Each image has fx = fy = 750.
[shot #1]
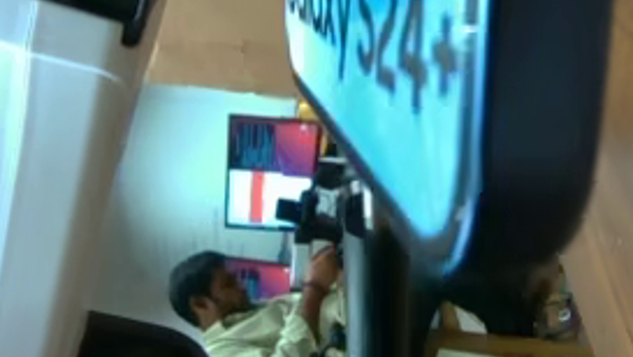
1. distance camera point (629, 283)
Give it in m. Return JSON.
{"result_m": 0.597}
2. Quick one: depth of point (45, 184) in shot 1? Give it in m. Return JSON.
{"result_m": 0.256}
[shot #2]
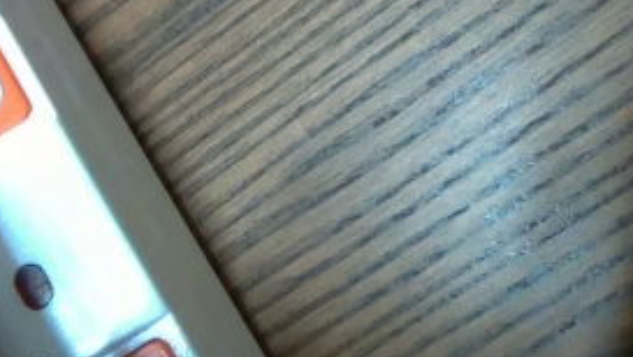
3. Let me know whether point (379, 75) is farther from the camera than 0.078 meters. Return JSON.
{"result": true}
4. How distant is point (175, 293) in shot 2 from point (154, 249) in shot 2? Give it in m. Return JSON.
{"result_m": 0.008}
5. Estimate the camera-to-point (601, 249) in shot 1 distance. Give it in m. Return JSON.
{"result_m": 0.652}
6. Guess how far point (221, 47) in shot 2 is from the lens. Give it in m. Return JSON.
{"result_m": 0.133}
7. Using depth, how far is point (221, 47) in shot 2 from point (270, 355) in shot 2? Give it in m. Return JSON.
{"result_m": 0.053}
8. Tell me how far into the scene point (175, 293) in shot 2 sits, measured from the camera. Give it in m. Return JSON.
{"result_m": 0.117}
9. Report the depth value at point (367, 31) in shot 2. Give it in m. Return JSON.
{"result_m": 0.123}
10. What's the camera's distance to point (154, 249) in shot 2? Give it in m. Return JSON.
{"result_m": 0.120}
